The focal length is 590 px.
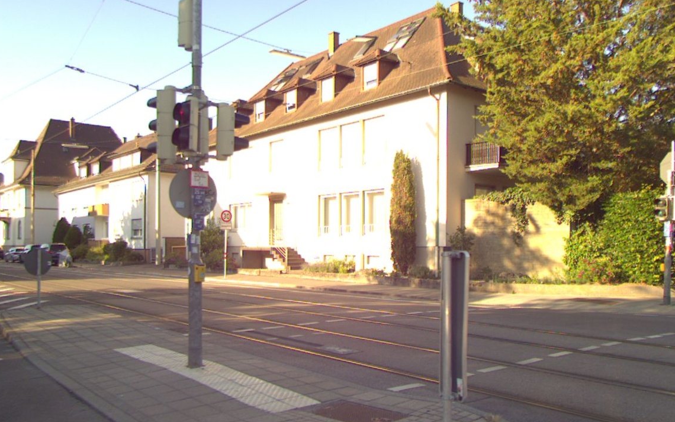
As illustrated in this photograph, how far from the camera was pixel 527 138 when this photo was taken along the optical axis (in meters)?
18.2

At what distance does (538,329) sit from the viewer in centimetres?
1020

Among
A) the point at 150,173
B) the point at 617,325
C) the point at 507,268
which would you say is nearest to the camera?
the point at 617,325

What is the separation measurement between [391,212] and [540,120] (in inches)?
302

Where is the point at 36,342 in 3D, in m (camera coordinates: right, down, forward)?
(-4.44, 1.87, 8.31)

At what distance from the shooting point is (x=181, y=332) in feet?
31.2

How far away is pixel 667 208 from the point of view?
16.3 meters

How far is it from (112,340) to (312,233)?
68.8 feet

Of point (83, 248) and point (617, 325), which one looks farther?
point (83, 248)

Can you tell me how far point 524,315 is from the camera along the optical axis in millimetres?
12415

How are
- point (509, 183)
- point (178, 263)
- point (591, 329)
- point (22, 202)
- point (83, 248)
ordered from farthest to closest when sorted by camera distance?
1. point (22, 202)
2. point (83, 248)
3. point (178, 263)
4. point (509, 183)
5. point (591, 329)

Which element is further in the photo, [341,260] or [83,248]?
[83,248]

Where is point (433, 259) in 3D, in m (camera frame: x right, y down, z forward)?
(3.78, 1.87, 23.53)

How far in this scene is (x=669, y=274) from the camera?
18418mm

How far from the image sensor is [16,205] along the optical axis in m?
67.9

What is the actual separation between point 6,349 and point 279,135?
24125mm

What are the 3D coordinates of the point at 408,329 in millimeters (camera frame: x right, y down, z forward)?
(1206, 1957, 10067)

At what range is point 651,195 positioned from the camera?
1820 centimetres

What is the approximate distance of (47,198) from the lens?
68.0 m

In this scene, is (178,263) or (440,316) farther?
(178,263)

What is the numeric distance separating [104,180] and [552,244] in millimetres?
41954

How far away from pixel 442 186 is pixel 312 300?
9.84 meters

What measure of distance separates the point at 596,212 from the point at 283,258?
46.7 ft
